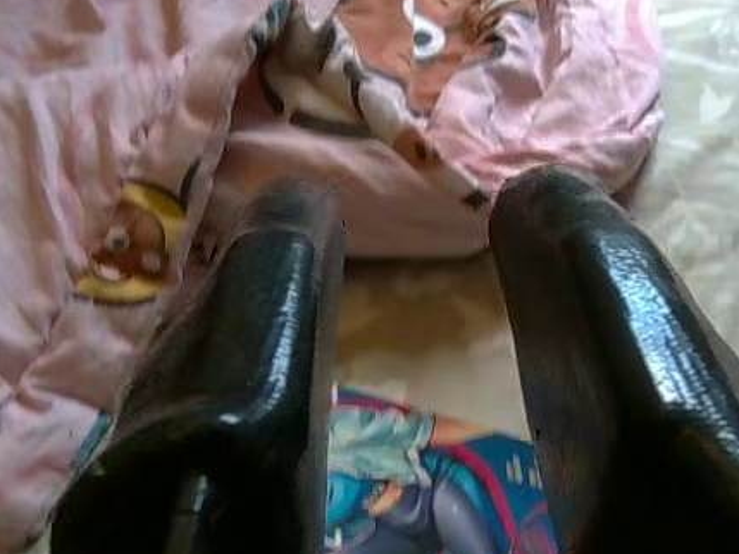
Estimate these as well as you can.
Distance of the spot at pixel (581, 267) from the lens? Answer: 0.070 m.
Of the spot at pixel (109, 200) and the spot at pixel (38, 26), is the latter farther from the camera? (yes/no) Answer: Yes.
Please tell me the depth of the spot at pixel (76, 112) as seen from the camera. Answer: 0.395 m.
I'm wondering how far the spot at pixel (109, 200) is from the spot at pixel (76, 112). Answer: 0.061 m.
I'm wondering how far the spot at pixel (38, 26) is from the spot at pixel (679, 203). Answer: 0.502 m.
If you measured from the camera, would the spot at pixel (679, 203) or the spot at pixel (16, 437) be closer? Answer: The spot at pixel (16, 437).
